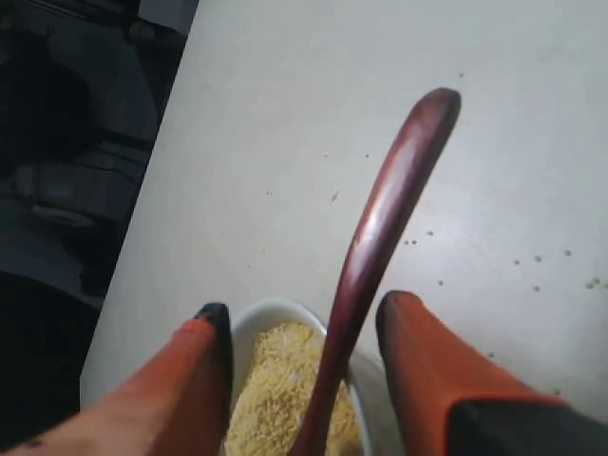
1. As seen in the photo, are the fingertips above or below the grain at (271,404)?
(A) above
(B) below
A
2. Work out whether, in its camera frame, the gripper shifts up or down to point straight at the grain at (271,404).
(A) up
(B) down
B
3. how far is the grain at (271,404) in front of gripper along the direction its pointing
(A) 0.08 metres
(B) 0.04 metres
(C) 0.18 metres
B
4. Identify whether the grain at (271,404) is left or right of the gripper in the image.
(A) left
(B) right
A
